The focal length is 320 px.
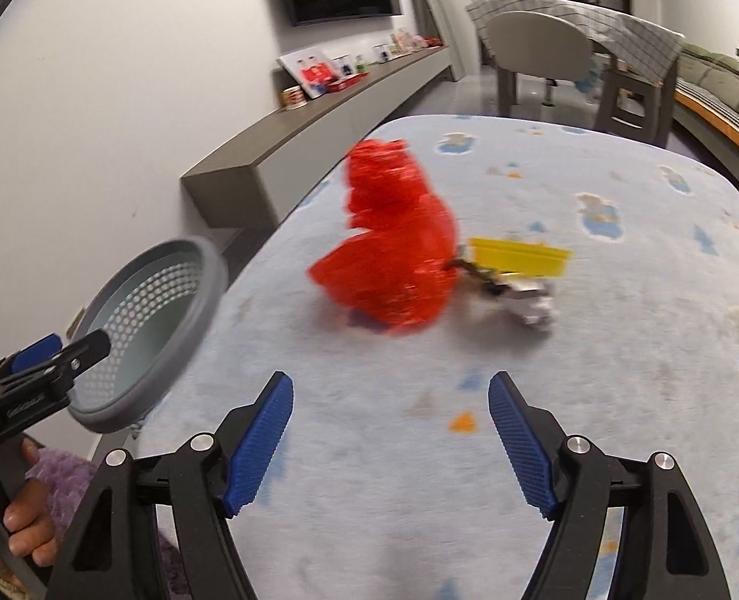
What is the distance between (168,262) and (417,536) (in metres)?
0.433

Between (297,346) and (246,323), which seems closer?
(297,346)

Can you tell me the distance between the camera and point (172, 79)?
26.00 inches

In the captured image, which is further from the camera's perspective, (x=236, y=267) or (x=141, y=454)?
(x=236, y=267)

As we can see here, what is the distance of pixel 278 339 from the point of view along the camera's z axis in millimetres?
246

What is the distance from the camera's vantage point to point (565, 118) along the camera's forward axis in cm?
169.3

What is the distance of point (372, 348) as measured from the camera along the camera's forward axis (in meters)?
0.224

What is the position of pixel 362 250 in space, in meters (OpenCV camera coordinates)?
(-0.005, -0.034, 0.221)

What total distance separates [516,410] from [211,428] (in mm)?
206

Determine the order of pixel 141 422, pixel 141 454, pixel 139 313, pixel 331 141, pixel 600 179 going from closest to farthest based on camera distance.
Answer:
pixel 141 454 → pixel 141 422 → pixel 600 179 → pixel 139 313 → pixel 331 141

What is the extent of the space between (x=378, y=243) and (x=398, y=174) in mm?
49

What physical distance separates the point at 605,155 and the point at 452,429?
1.487 feet

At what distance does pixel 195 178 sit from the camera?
0.791 m

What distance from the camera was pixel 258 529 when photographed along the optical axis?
15.0cm

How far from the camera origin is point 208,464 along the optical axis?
67 mm

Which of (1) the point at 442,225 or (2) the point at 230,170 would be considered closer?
(1) the point at 442,225

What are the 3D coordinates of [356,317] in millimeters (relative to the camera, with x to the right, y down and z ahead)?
(-10, 13, 245)

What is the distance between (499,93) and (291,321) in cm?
130.8

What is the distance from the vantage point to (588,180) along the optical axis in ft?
1.024

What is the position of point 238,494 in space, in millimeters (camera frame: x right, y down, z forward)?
(-33, 48, 65)

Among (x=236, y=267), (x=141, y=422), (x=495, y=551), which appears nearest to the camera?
(x=495, y=551)

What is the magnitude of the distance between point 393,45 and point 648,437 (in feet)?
7.840

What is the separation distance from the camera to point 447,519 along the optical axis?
0.139m
